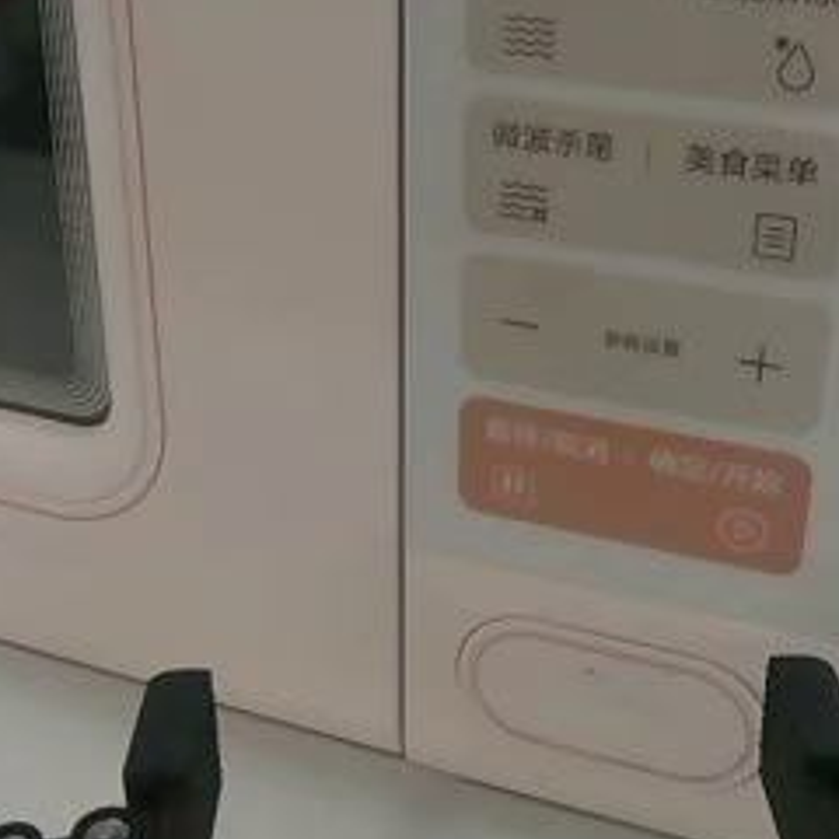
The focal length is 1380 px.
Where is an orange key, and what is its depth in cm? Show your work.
Pixel: (637, 484)
Edge pixels: (457, 453), (805, 517)
Apparent size = √((805 − 457)² + (517 − 453)²) = 354 px
True size ≈ 5.9 cm
Depth = focal length × true size ÷ apparent size = 1380 × 5.9 ÷ 354 = 23.0 cm
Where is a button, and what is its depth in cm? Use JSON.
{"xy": [620, 693], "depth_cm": 25.1}
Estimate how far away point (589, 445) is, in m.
0.232
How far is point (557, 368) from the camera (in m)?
0.229
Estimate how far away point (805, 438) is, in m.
0.218
